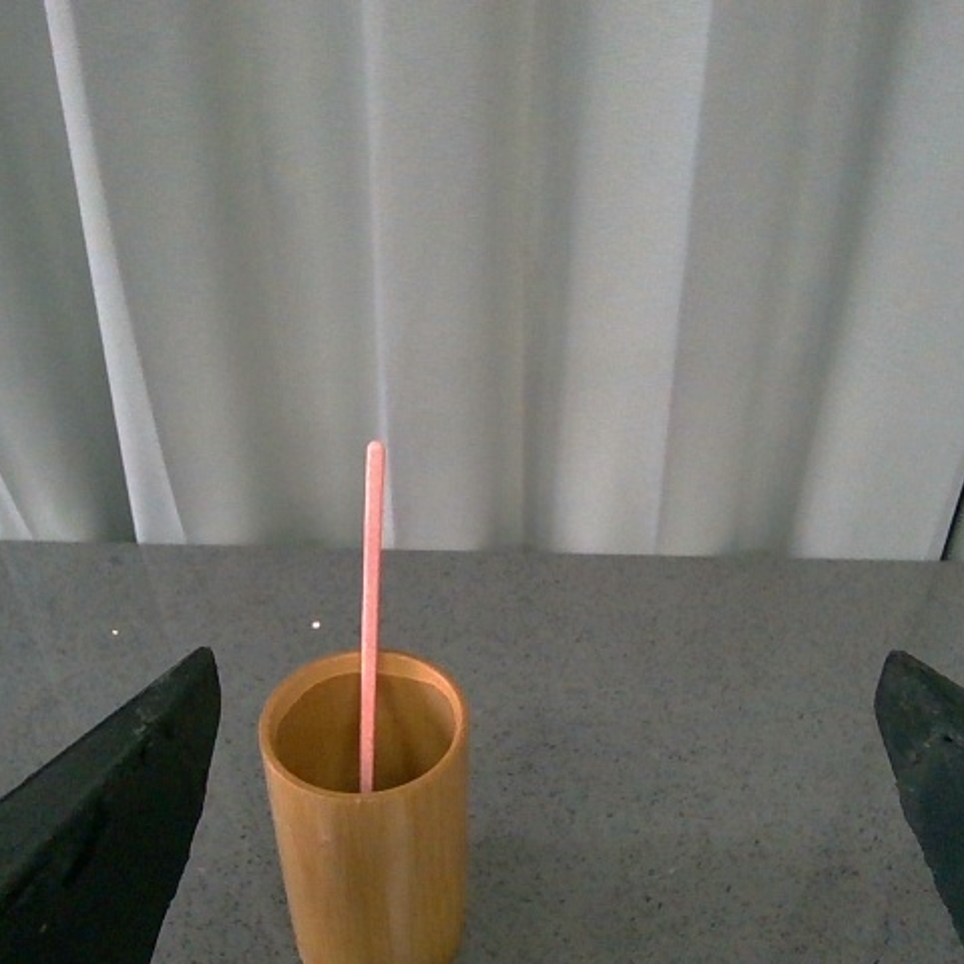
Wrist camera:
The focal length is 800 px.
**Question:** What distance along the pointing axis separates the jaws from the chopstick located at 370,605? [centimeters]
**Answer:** 19.1 centimeters

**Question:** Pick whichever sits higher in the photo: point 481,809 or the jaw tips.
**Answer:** the jaw tips

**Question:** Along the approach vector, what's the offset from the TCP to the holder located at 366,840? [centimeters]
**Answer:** 11.1 centimeters

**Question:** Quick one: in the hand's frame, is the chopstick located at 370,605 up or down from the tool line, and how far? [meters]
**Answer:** down 0.139 meters

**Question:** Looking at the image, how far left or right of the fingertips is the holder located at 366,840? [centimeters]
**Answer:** left 4.5 centimeters

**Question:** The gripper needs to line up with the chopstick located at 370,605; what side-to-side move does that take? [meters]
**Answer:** left 0.049 meters

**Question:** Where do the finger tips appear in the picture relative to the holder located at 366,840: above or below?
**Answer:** above

